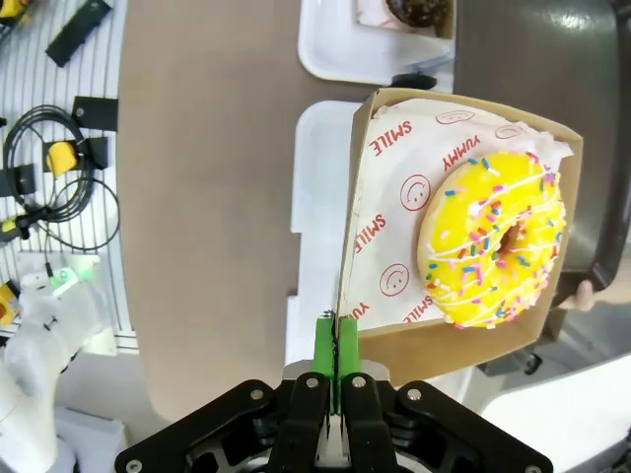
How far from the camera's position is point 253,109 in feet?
1.489

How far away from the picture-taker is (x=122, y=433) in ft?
5.082

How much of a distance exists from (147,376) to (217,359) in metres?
0.143

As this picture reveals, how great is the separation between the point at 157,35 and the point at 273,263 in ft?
1.233

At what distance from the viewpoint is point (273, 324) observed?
0.556 meters

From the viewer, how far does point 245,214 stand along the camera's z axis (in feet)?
1.629

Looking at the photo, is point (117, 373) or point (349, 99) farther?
point (117, 373)

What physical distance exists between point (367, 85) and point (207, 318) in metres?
0.424

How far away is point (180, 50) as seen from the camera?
1.356 ft

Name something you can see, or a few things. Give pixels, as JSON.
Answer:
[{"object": "paper liner", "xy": [389, 232]}]

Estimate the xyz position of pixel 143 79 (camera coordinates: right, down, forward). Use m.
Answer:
(-0.240, -0.230, 0.417)

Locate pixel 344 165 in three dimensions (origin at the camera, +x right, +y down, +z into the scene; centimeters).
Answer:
(3.9, -11.1, 48.5)

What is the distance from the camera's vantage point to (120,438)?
151.8 centimetres

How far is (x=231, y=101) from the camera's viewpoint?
0.447m

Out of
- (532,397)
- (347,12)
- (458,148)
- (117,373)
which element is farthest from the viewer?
(117,373)

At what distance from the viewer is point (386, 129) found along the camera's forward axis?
0.461 feet

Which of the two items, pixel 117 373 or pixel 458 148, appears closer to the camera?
pixel 458 148

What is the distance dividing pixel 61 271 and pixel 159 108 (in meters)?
0.414
